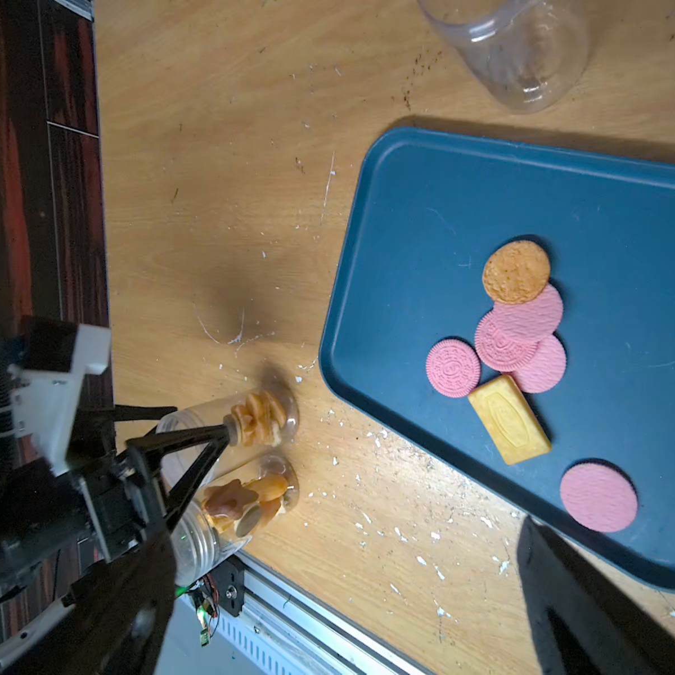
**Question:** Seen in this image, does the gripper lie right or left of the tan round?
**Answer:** left

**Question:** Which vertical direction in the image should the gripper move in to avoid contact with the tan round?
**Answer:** down

